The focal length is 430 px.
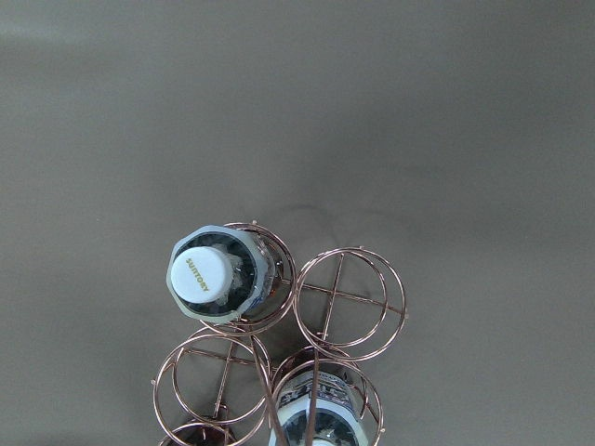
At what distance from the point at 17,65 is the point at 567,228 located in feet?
2.005

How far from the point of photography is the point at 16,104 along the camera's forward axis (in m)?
0.448

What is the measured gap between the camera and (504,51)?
48.1 centimetres

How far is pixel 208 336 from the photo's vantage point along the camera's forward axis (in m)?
0.436

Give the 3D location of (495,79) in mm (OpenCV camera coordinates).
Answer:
(218, -162, 477)

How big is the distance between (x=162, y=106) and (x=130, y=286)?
19.0cm

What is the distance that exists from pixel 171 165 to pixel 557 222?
41.7 cm

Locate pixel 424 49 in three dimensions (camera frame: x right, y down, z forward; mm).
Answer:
(139, -194, 476)

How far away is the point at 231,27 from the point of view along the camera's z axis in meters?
0.466

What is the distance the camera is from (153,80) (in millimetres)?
457

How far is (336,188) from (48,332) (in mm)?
326

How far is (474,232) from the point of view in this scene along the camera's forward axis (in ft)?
1.515

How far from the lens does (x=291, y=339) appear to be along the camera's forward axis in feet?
1.453

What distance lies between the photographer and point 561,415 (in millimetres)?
451

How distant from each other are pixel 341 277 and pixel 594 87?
1.168 feet

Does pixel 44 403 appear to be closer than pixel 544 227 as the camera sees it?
Yes

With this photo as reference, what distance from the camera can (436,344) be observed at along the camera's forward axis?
0.451m

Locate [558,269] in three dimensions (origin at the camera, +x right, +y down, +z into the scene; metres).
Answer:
(0.279, 0.048, 0.463)

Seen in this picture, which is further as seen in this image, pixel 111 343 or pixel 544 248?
pixel 544 248

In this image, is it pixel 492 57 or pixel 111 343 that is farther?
pixel 492 57

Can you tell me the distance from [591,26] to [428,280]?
348mm
